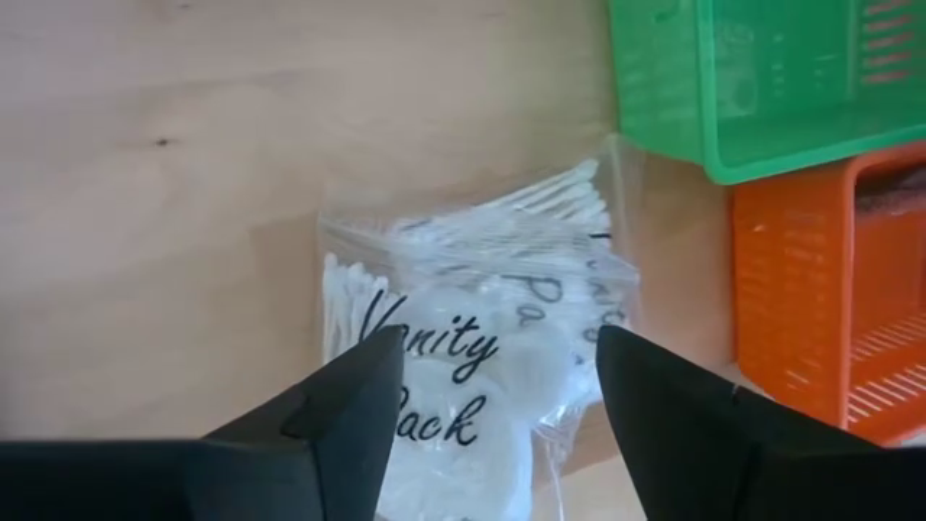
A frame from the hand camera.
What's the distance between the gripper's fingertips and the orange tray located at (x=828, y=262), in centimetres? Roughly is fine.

12 centimetres.

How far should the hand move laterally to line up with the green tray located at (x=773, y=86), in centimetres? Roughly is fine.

Right 12 centimetres.

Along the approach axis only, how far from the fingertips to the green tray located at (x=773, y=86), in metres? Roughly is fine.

0.11 metres.

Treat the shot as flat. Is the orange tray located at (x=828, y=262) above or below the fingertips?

Above.

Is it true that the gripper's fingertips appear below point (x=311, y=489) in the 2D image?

No.

